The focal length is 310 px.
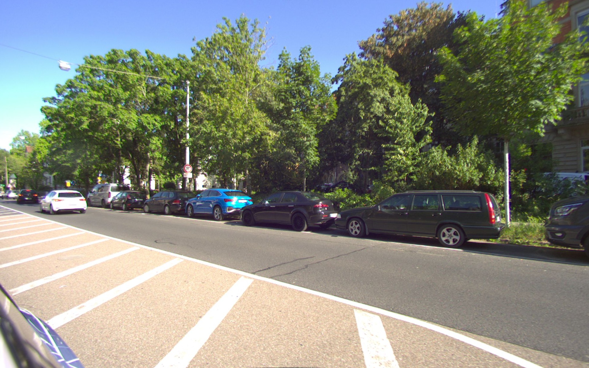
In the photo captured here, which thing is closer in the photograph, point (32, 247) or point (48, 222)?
point (32, 247)

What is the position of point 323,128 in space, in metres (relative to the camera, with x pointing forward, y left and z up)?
(15.02, -1.65, 2.61)

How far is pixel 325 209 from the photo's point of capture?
10.6 meters

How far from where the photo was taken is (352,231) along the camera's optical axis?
944cm

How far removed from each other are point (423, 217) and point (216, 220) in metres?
9.75

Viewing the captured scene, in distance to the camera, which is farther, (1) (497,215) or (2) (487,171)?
(2) (487,171)

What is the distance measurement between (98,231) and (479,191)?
55.3 ft

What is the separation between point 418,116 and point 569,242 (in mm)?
10429

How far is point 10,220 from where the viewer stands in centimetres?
1677

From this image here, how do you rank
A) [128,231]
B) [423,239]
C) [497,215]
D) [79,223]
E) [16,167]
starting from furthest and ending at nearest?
[16,167]
[79,223]
[128,231]
[423,239]
[497,215]

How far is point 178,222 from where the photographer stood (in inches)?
635

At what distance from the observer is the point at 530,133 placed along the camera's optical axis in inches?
361

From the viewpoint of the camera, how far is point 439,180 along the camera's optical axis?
14.3 m

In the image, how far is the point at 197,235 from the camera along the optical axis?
11.0m

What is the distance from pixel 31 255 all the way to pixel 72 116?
23330mm

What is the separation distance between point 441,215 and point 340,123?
11599 millimetres

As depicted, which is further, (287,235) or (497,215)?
(287,235)

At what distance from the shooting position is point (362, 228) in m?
9.24

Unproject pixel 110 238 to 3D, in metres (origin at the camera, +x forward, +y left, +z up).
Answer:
(10.16, 5.96, -1.80)

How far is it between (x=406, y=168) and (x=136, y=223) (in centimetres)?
1430

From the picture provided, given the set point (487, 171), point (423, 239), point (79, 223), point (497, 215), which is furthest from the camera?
point (79, 223)

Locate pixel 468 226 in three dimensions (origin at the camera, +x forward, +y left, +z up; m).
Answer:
(7.52, -4.39, -1.05)

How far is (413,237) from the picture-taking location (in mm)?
8343
